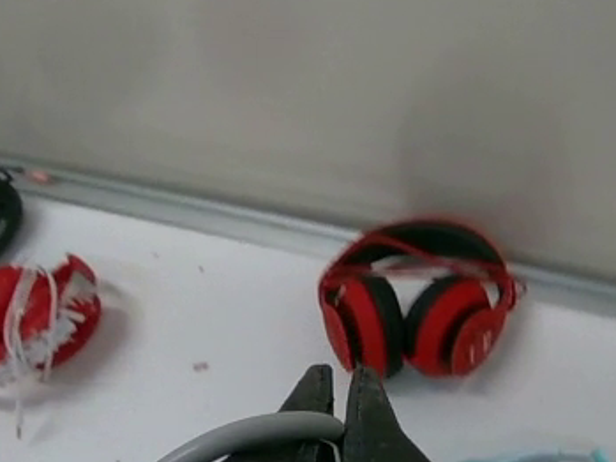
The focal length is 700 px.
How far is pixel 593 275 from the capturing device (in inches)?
24.61

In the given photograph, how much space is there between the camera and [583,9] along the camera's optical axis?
1.428ft

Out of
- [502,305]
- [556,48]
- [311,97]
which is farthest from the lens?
[311,97]

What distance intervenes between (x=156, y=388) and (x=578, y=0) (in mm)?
470

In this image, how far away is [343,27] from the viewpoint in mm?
533

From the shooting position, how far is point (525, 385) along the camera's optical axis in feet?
1.85

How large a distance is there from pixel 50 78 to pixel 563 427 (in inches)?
24.03

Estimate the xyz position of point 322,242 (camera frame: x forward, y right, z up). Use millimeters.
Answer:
(718, 16, -13)

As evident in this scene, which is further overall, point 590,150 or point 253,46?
point 253,46

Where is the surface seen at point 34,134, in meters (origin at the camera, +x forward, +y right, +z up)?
(0.867, -0.324, 0.112)

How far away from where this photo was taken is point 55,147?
0.87 metres

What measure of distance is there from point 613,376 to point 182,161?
1.606 feet

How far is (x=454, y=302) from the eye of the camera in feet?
1.76

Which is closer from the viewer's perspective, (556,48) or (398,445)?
(398,445)

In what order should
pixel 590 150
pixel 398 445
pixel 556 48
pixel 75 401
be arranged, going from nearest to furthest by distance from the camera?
pixel 398 445, pixel 556 48, pixel 590 150, pixel 75 401

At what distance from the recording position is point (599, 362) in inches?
22.24

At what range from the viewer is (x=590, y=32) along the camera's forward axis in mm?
445

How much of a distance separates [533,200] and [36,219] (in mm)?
553

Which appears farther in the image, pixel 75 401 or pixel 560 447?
pixel 75 401

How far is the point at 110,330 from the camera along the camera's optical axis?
0.69 metres

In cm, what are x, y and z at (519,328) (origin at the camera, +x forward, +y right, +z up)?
(60.2, 19.0, -8.7)

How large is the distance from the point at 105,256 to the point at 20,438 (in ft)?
0.68

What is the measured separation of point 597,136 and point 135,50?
1.356 ft
